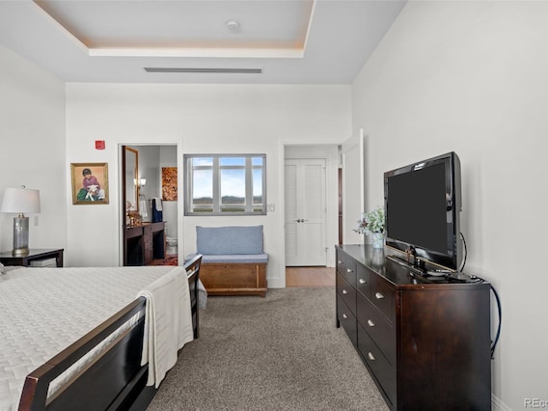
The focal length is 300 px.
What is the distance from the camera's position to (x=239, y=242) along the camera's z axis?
13.8 feet

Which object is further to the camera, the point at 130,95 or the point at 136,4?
the point at 130,95

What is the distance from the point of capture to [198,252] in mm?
4183

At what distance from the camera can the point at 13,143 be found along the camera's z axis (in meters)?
3.35

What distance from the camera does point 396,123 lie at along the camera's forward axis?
9.16ft

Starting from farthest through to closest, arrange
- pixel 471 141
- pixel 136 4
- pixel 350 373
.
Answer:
pixel 136 4
pixel 350 373
pixel 471 141

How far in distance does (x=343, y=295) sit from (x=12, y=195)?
343cm

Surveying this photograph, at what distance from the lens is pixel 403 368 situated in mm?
1501

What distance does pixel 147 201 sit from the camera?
6346 mm

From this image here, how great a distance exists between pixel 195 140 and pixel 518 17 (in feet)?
12.2

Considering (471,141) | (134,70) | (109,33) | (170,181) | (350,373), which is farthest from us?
(170,181)

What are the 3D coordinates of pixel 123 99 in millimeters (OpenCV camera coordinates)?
(-2127, -1501, 4248)

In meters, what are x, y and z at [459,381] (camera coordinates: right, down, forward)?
(0.94, 0.89, 1.48)

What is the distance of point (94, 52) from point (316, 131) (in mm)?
2952

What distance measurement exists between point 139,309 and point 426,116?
2.32 metres

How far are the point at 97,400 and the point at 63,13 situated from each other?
3.41 meters

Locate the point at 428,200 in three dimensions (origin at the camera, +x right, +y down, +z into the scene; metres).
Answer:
(0.94, -0.03, 1.78)

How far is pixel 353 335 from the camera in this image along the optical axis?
2340 mm

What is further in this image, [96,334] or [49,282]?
[49,282]

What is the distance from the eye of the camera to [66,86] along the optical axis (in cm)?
424

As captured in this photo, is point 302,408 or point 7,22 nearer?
point 302,408

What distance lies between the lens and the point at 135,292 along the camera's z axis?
1.88m

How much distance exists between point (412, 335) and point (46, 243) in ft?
14.4
